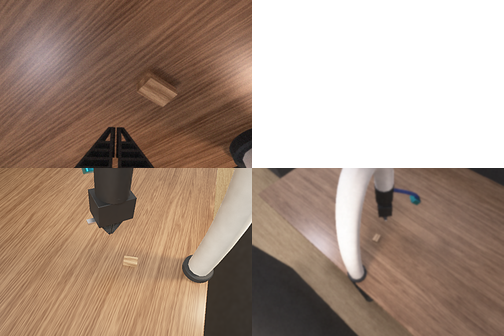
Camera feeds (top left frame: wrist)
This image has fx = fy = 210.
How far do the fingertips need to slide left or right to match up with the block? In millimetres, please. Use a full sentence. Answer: The lateral offset of the block from the gripper fingertips is 44 mm to the right.
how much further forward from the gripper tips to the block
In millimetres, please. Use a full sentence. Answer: The approach-axis offset between the TCP and the block is 94 mm.
